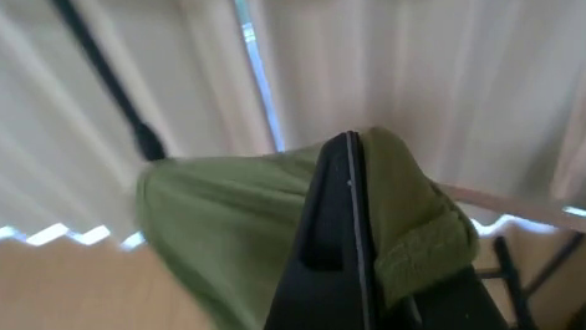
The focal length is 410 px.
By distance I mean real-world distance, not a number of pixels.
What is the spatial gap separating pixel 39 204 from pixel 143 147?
36.97 inches

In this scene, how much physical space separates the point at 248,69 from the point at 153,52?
0.550 feet

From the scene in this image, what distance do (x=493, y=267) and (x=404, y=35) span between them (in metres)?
0.792

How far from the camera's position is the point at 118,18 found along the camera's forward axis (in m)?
0.678

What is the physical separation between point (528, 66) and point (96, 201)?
1161 mm

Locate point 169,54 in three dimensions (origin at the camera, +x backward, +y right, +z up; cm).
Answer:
(-76.2, -22.4, 20.4)

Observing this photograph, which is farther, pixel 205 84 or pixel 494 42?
pixel 205 84

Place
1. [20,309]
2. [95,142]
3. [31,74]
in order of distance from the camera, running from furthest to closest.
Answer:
[20,309] → [95,142] → [31,74]

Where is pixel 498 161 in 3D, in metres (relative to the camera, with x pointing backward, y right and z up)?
(-0.942, 0.497, 0.010)

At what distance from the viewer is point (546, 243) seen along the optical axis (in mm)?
1174

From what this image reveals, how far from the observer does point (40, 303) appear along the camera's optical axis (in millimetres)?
1319

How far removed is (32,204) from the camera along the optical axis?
126.0 cm

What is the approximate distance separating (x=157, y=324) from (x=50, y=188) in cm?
48.6

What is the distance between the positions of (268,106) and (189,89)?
0.160 metres

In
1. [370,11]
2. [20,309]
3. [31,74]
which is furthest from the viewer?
[20,309]

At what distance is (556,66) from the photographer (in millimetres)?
704

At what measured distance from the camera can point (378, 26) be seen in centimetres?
68.4

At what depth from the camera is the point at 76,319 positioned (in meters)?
1.271

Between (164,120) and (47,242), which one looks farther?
(47,242)

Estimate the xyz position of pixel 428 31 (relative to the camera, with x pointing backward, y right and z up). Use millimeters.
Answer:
(-685, 235, 233)

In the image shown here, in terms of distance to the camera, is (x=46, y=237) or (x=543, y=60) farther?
(x=46, y=237)

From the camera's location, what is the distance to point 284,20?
2.259 feet

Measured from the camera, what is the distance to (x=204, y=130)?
94.1cm
